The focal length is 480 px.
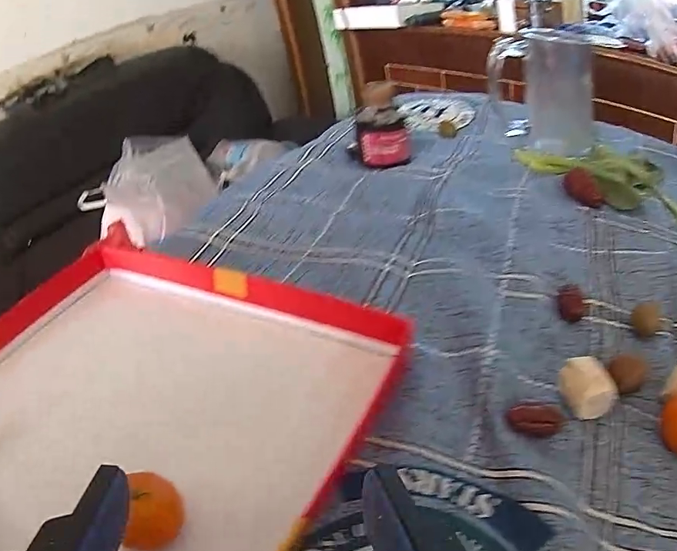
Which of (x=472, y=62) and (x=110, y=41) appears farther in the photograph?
(x=110, y=41)

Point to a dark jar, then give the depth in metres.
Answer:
[382, 137], 0.485 metres

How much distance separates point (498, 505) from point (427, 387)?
7.9 cm

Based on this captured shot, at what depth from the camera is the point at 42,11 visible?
3.303ft

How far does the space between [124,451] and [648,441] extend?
278 millimetres

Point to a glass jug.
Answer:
(554, 91)

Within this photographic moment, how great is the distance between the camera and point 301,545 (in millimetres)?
178

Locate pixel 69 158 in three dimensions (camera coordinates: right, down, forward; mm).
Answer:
(-616, -304, 978)

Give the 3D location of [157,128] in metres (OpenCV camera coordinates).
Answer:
(-0.451, -0.400, 1.141)

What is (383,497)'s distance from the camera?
0.308 ft

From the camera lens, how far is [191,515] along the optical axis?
0.606 ft

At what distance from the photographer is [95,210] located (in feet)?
3.284

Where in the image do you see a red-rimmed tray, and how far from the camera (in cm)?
[326,303], 27.5 cm

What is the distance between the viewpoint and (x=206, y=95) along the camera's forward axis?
124.5 cm

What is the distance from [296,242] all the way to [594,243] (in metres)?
0.247

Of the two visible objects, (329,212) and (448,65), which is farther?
(448,65)

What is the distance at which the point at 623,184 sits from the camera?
0.400 meters

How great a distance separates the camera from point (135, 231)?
794mm

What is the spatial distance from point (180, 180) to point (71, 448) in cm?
67.3

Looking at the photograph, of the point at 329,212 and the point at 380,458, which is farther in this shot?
the point at 329,212
